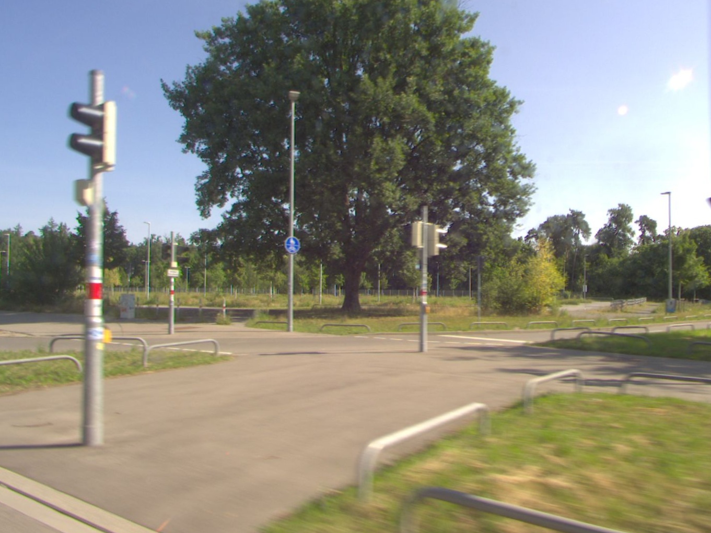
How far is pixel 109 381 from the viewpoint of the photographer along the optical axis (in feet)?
28.8

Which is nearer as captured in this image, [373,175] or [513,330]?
[513,330]

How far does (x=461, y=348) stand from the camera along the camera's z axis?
43.9 feet

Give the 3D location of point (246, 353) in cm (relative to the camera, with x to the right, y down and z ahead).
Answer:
(-255, 201, 1258)

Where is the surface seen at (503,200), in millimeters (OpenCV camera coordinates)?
(8717, -3742, 29426)

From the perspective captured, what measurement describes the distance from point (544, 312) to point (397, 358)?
22131 mm

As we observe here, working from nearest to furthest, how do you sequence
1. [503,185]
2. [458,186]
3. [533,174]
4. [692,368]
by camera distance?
[692,368]
[458,186]
[503,185]
[533,174]

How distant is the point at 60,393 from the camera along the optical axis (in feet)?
25.5

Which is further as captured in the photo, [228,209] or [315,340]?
[228,209]

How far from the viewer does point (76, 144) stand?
5015 mm

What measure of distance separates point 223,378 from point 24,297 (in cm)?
3115

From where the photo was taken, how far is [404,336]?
60.2ft

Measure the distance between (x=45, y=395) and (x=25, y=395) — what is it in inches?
9.7

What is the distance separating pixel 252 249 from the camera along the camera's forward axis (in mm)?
36008

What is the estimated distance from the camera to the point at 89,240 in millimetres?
31590

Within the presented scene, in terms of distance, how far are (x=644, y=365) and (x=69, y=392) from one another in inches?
425

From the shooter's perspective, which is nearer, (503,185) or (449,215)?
(449,215)

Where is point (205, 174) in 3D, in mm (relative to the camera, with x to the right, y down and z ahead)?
(-9057, -5403, 32883)

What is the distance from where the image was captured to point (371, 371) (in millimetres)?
9331

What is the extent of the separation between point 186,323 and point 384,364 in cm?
1429

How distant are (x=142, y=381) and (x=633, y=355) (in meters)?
11.2

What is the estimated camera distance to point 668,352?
12445 millimetres

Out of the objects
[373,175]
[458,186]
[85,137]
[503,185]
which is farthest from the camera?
[503,185]
